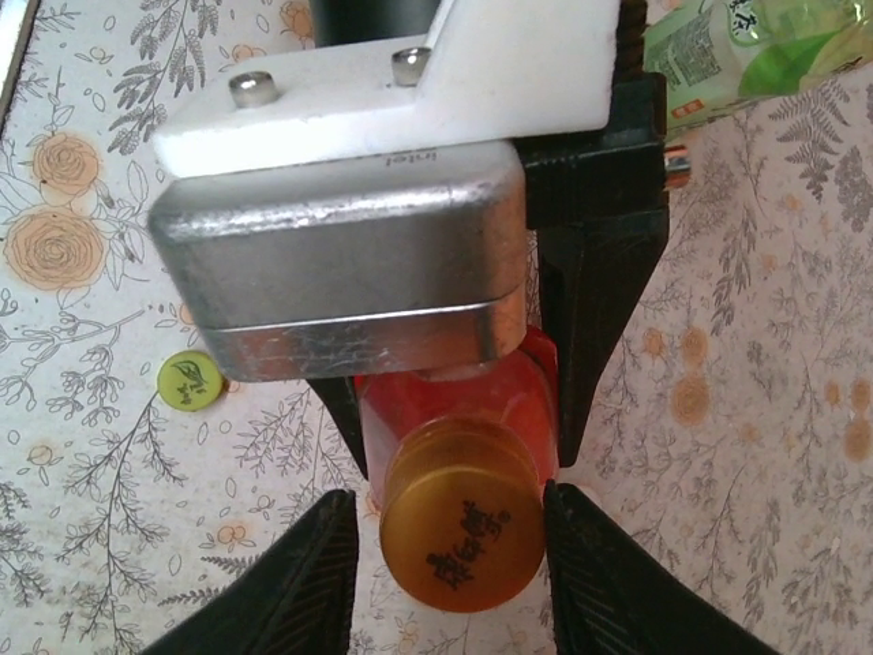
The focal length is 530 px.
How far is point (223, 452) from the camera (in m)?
0.274
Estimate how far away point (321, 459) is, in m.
0.293
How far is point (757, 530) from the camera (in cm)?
41.9
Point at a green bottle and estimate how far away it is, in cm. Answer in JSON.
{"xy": [723, 48], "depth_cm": 22.6}
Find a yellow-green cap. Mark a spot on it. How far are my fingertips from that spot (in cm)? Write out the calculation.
Where the fingertips would meet: pixel (449, 510), depth ≈ 9.6 cm
Yellow-green cap: pixel (190, 380), depth ≈ 26.0 cm
Forward = object depth − fingertip depth = 26.0 − 9.6 = 16.4 cm
Right of the fingertips ≈ -12.4 cm
Down from the fingertips ≈ -0.9 cm
Distance = √(forward² + right² + down²) = √(16.4² + (-12.4)² + (-0.9)²) = 20.6 cm
